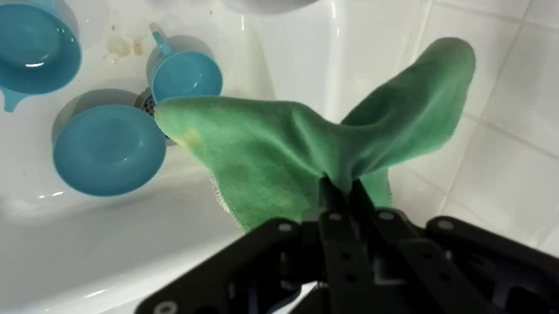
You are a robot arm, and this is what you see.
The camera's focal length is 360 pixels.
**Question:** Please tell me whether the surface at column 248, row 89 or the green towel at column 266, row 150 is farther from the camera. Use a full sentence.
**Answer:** From the camera's viewpoint, the farther of the surface at column 248, row 89 and the green towel at column 266, row 150 is the surface at column 248, row 89.

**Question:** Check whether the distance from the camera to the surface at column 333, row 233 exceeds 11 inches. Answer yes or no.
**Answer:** no

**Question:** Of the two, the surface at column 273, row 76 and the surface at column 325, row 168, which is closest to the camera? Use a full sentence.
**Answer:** Comparing the surface at column 273, row 76 with the surface at column 325, row 168, the nearer to the camera is the surface at column 325, row 168.

